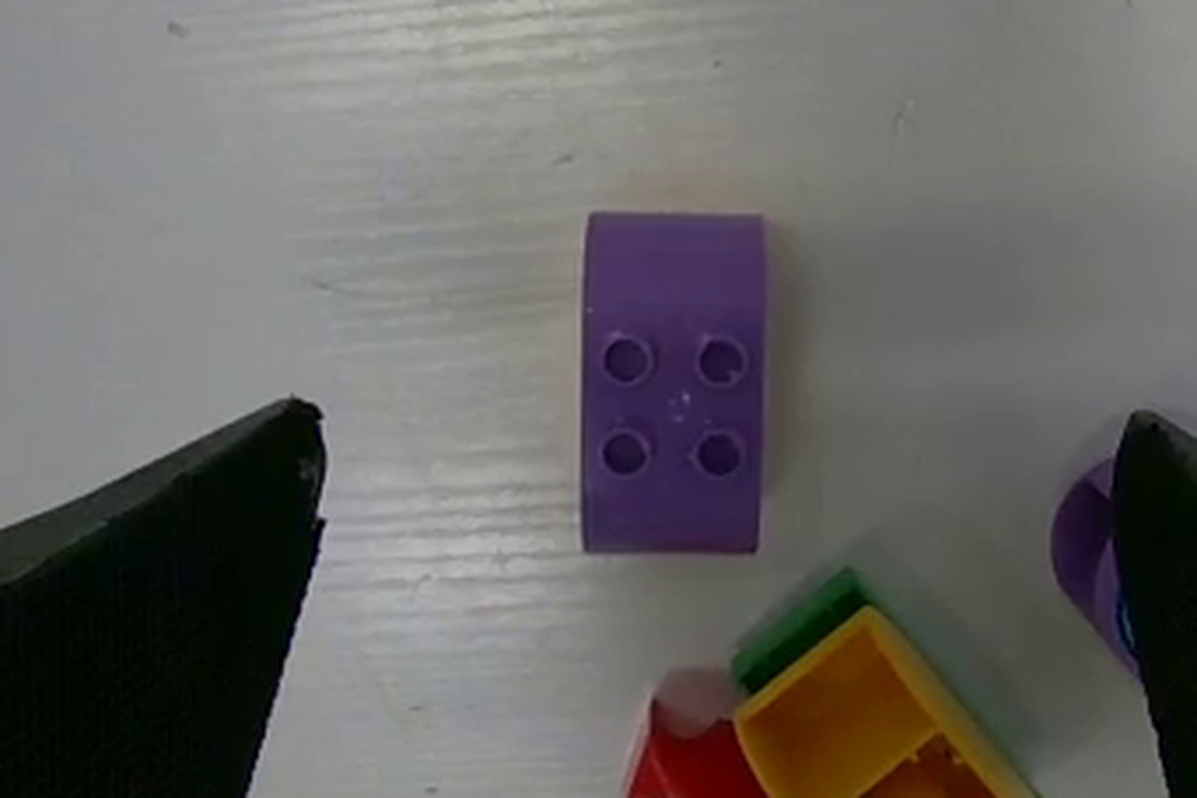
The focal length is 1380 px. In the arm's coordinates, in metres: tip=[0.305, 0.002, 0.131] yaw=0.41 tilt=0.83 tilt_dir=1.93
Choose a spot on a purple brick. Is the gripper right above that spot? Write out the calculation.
Purple brick: pixel (673, 383)
Going straight down, the gripper lands at: (710, 345)
Gap right in the image ~ -0.007 m
Gap up in the image ~ -0.007 m
Image right, in the arm's axes = (cos(yaw), sin(yaw)) = (cos(0.41), sin(0.41)) = (0.917, 0.399)
Image up, in the arm's axes = (-sin(yaw), cos(yaw)) = (-0.399, 0.917)
Move = gap right * image right + gap up * image up = -0.007 * (0.917, 0.399) + (-0.007) * (-0.399, 0.917) = (-0.004, -0.009) m
Target = tip + move = (0.305, 0.002) + (-0.004, -0.009) = (0.301, -0.007) m
Length of the move = sqrt((-0.004)**2 + (-0.009)**2) = 0.010 m
Lined up (within 0.02 m)? 0.010 < 0.02, so yes
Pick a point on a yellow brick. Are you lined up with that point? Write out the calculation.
Yellow brick: pixel (904, 796)
Going straight down, the gripper lands at: (710, 345)
Gap right in the image ~ 0.033 m
Gap up in the image ~ -0.077 m
Image right, in the arm's axes = (cos(yaw), sin(yaw)) = (cos(0.41), sin(0.41)) = (0.917, 0.399)
Image up, in the arm's axes = (-sin(yaw), cos(yaw)) = (-0.399, 0.917)
Move = gap right * image right + gap up * image up = 0.033 * (0.917, 0.399) + (-0.077) * (-0.399, 0.917) = (0.061, -0.057) m
Target = tip + move = (0.305, 0.002) + (0.061, -0.057) = (0.366, -0.055) m
Length of the move = sqrt(0.061**2 + (-0.057)**2) = 0.083 m
Lined up (within 0.02 m)? 0.083 >= 0.02, so no
